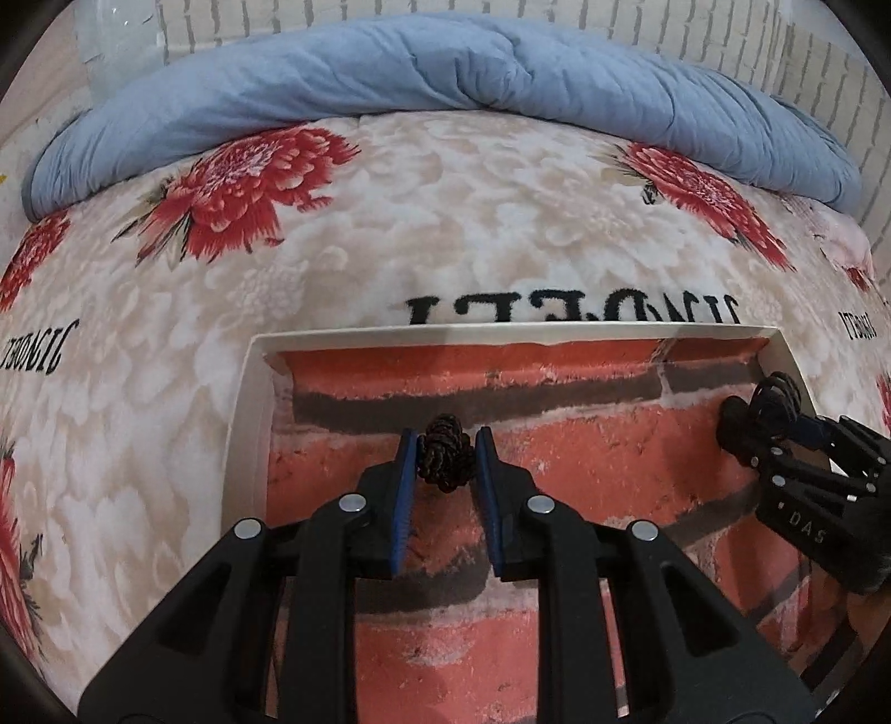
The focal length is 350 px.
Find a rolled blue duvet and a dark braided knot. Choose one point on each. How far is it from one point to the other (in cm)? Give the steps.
Rolled blue duvet: pixel (446, 83), depth ≈ 33.4 cm
Dark braided knot: pixel (444, 458), depth ≈ 11.8 cm
Gap across the image ≈ 37.7 cm
Depth gap = 33.4 − 11.8 = 21.6 cm
Straight-line distance = √(gap across the image² + depth gap²) = √(37.7² + 21.6²) = 43.4 cm
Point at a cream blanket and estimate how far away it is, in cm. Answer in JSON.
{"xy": [446, 233], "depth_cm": 22.2}
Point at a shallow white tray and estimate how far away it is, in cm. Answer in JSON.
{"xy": [245, 422], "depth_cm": 11.6}
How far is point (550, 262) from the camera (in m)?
0.211
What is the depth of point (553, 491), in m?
0.134
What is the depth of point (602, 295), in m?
0.197
